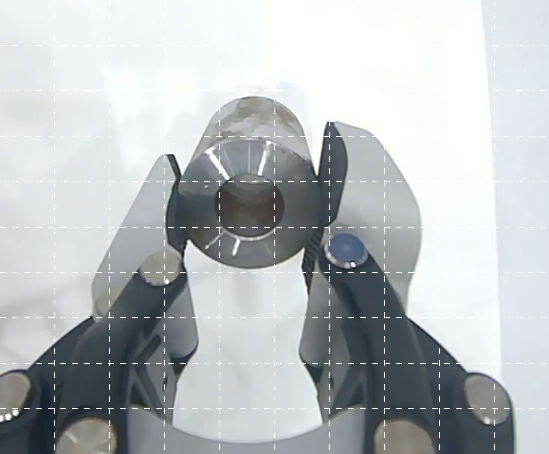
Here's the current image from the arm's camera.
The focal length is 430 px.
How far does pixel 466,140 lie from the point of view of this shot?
18.2 cm

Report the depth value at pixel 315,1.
16.4 cm

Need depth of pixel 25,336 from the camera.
21.7 cm

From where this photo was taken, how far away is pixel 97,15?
16.6 cm

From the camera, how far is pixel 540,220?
82.4 cm

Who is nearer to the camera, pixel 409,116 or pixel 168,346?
pixel 168,346

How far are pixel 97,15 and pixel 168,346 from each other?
14.3 cm

